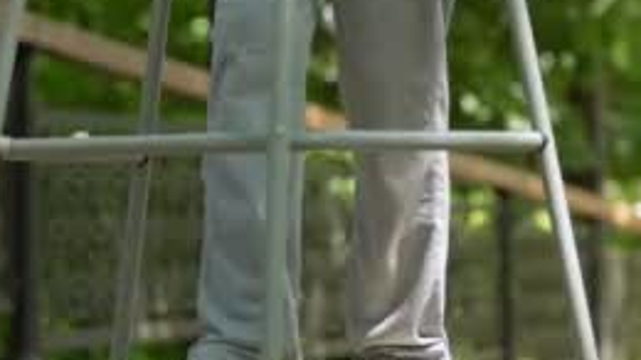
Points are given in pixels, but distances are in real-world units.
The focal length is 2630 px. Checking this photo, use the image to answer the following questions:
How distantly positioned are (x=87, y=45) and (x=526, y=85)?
4220 millimetres

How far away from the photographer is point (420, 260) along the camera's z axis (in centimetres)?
386

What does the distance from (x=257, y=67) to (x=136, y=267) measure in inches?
18.2

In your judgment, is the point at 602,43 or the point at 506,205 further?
the point at 602,43

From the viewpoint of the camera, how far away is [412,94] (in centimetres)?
380

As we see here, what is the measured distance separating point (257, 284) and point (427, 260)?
0.34 meters

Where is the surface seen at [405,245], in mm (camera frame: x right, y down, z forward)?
(125, 96, 3854)

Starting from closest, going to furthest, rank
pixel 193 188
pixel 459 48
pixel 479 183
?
1. pixel 193 188
2. pixel 479 183
3. pixel 459 48

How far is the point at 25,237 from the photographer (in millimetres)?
7373

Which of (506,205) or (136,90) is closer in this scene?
(506,205)

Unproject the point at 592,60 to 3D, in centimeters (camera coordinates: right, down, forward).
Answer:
(157, -69, 1511)

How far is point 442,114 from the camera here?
3.84 metres

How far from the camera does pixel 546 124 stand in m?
3.51

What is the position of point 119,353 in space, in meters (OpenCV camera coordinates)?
(-0.30, 0.26, 3.91)

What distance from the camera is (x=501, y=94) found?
14251mm

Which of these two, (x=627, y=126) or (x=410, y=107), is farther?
(x=627, y=126)

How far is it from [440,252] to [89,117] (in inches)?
151

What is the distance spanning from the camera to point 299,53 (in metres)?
3.52

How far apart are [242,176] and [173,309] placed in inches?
198

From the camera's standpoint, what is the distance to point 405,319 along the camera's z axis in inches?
151

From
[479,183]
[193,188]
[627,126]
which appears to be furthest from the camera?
[627,126]

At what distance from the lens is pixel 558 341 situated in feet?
42.9

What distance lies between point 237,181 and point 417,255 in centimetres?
36
